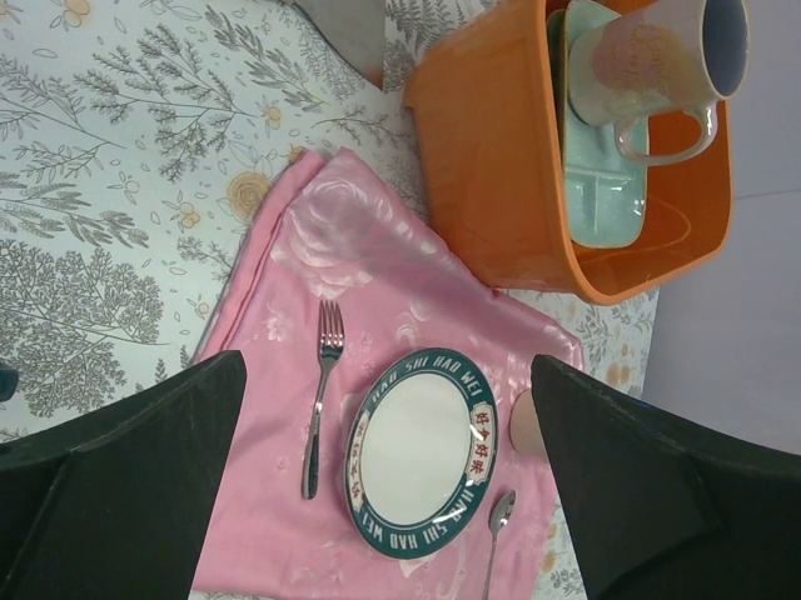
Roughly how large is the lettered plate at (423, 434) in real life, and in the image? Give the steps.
Physical size: about 19.7 cm
Edges: (403, 558), (438, 349)
Size in pixels = sqrt((438 - 403)^2 + (558 - 349)^2) = 212 px
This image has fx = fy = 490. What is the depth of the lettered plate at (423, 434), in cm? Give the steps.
Depth = focal length * physical size / size in pixels = 490 * 19.7 / 212 = 45.5 cm
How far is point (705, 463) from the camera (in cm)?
6.8
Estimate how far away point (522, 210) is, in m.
0.376
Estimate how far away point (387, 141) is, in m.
0.461
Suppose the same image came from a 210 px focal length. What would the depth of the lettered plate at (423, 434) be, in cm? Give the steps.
Depth = focal length * physical size / size in pixels = 210 * 19.7 / 212 = 19.5 cm
